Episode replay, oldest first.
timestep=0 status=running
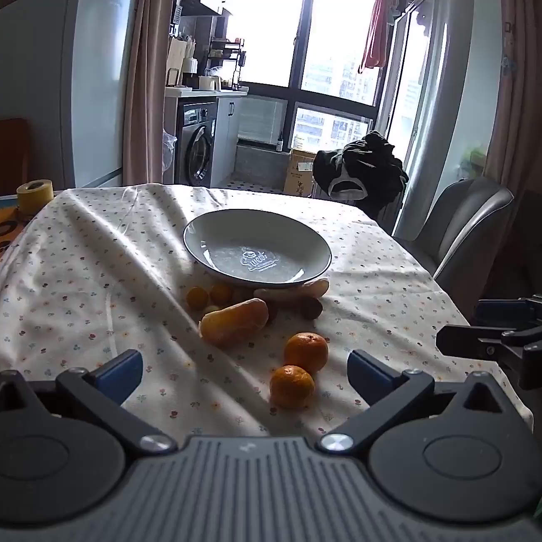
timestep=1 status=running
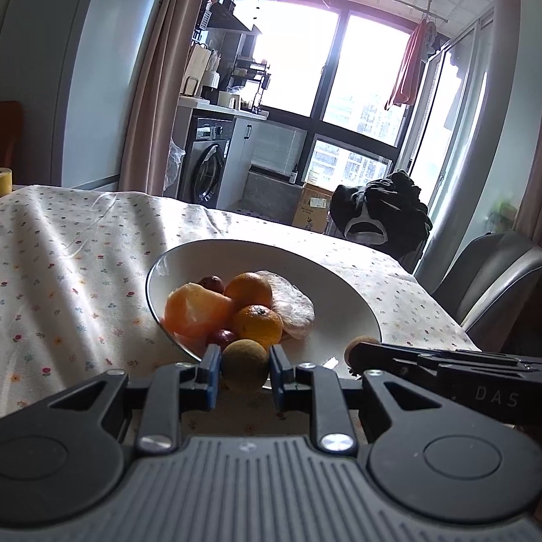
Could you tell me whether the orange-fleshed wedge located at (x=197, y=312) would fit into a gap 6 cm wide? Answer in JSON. {"value": true}
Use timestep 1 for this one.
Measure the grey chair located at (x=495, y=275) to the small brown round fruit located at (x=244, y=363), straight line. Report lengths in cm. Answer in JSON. {"value_cm": 116.4}
